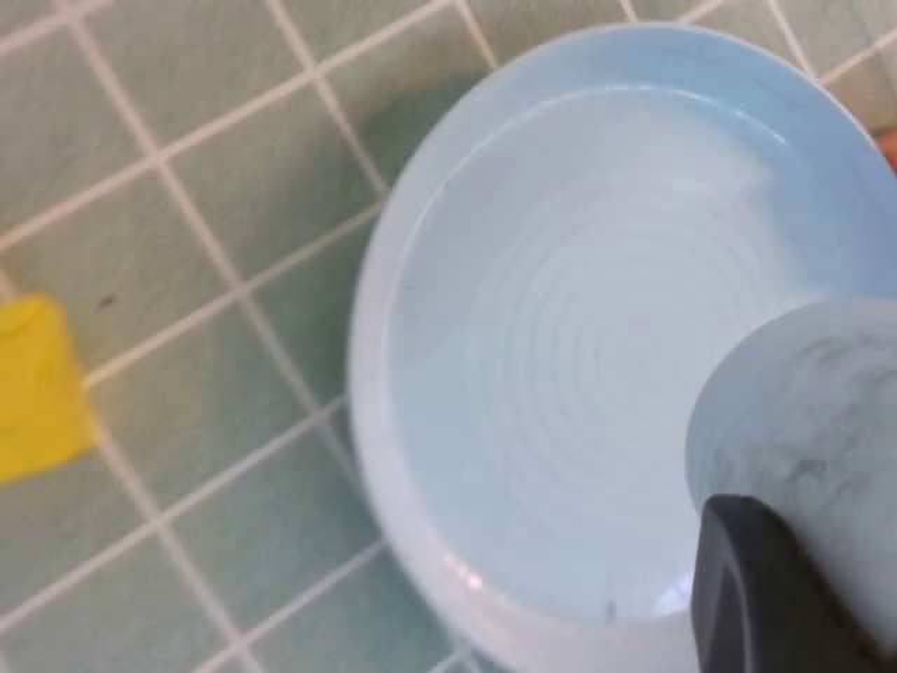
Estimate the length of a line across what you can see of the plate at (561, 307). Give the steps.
Actual span ≈ 18.8 cm
Edges: (441, 618), (752, 45)
Apparent span = sqrt((752 - 441)^2 + (618 - 45)^2) = 652 px
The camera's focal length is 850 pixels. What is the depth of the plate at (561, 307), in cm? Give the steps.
Distance from the camera = focal length * actual span / apparent span = 850 * 18.8 / 652 = 24.5 cm
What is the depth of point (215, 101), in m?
0.225
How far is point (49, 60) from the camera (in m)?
0.214
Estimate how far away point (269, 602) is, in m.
0.227
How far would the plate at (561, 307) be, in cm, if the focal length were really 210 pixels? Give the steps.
Distance from the camera = focal length * actual span / apparent span = 210 * 18.8 / 652 = 6.1 cm
